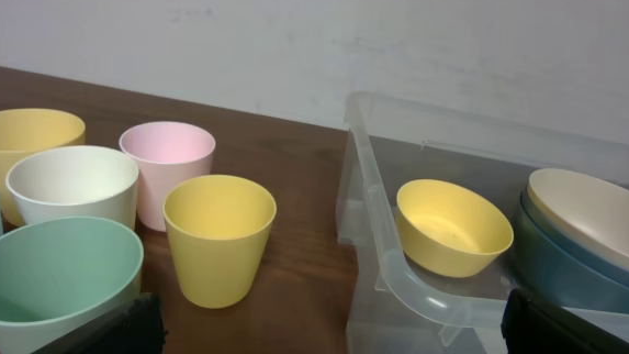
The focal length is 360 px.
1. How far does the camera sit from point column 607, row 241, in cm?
38.3 cm
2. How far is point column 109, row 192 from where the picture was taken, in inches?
11.5 in
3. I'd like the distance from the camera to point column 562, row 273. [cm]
30.5 cm
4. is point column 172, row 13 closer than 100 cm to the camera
yes
